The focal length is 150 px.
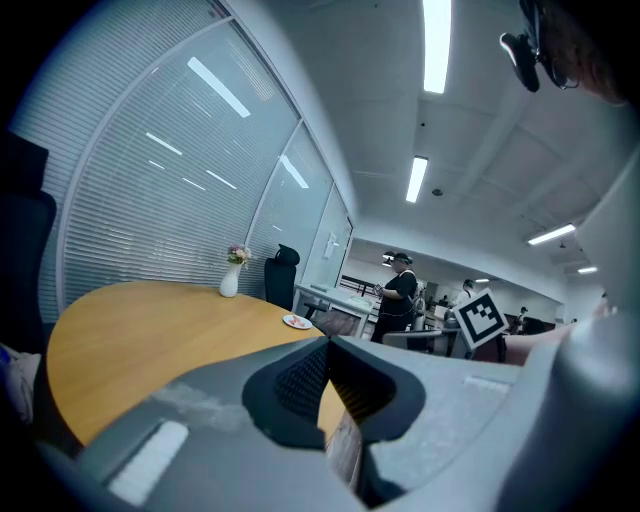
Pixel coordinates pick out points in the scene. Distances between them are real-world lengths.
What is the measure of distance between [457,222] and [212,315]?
16.584ft

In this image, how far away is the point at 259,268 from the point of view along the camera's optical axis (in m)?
1.317

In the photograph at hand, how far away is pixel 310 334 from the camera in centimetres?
67.7

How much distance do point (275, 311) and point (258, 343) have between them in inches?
14.22

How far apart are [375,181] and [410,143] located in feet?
4.760

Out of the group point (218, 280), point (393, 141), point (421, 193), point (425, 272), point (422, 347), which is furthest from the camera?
point (425, 272)

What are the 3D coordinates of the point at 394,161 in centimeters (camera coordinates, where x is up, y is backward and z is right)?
(200.0, -264.3, 147.9)

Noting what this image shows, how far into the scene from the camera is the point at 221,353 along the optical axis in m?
0.348

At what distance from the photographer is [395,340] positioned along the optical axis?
23.0cm

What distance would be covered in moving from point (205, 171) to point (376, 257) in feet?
15.187

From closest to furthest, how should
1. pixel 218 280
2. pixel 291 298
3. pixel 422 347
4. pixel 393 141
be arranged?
pixel 422 347 → pixel 218 280 → pixel 291 298 → pixel 393 141

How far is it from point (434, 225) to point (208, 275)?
4666 mm

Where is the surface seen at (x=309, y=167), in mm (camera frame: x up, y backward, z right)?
(1052, -1596, -156)

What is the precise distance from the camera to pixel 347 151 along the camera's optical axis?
92.90 inches

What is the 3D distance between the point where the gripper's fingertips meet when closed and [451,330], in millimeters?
220

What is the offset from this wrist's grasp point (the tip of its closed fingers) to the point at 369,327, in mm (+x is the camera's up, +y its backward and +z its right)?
(-1633, -3270, 1118)

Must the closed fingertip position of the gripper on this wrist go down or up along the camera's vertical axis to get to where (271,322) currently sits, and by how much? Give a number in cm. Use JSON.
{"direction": "down", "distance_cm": 25.9}

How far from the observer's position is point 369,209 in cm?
410.8

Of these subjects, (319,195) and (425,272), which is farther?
(425,272)

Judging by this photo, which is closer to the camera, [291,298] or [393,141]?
[291,298]

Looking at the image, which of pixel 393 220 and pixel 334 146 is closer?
pixel 334 146

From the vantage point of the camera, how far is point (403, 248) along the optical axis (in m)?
3.663

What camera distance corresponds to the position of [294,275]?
1586mm

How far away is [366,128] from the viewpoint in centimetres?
210.3

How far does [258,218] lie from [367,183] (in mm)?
3443

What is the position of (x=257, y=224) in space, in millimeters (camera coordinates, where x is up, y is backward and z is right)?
(276, -1171, -539)

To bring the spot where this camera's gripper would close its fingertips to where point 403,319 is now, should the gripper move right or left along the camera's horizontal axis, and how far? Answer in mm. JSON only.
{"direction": "right", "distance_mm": 1024}
